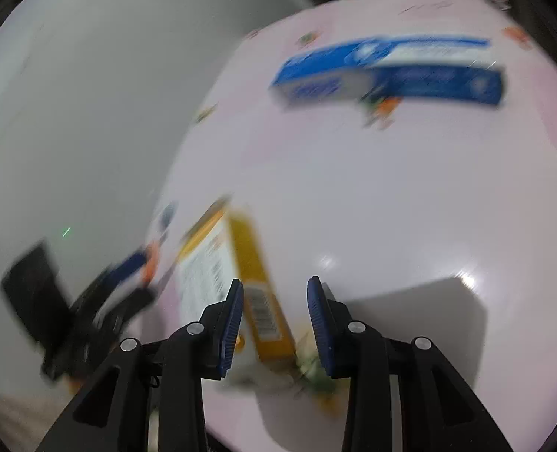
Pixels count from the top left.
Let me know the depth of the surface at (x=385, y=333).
10.1 cm
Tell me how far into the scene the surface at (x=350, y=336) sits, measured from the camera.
7.1 cm
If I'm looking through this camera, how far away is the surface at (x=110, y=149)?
31.6 cm
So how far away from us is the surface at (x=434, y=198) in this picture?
10.7 cm
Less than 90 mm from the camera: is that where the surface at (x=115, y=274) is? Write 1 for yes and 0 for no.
0
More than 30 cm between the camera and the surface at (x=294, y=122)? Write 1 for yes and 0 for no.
0
